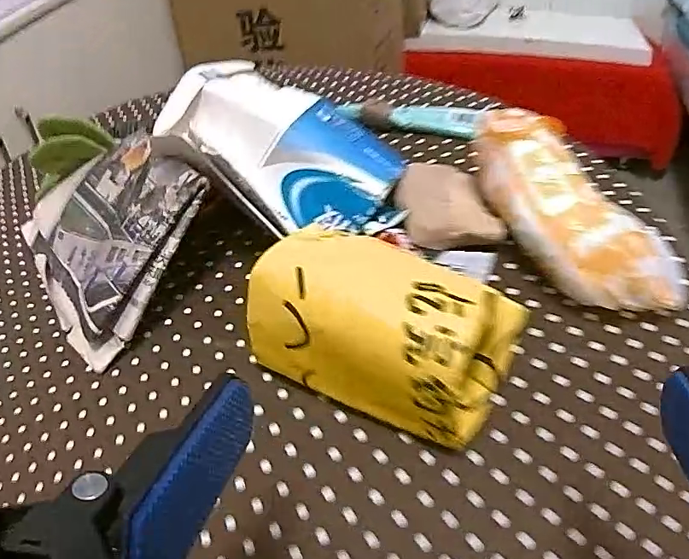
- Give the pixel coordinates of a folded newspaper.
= column 121, row 240
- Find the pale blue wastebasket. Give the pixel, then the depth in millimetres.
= No pale blue wastebasket in view.
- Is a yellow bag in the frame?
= Yep.
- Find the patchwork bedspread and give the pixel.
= Not in frame.
